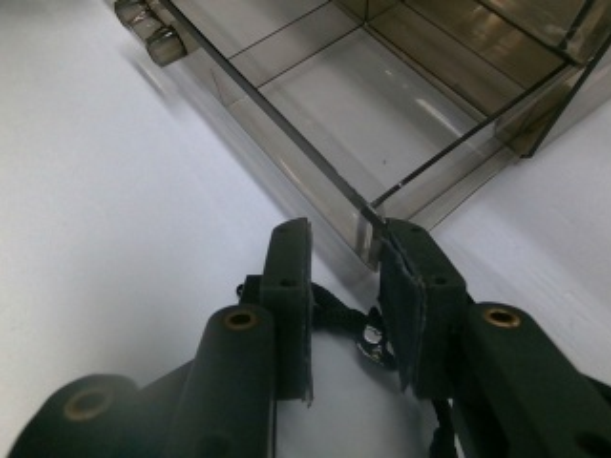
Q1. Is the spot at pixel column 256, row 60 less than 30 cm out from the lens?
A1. Yes

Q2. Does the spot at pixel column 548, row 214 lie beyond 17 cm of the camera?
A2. No

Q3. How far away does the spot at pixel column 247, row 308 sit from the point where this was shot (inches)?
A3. 2.8

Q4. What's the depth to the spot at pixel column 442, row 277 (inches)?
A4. 2.8

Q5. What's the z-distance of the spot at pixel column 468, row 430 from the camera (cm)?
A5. 6.6

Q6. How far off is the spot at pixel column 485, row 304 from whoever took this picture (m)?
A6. 0.070

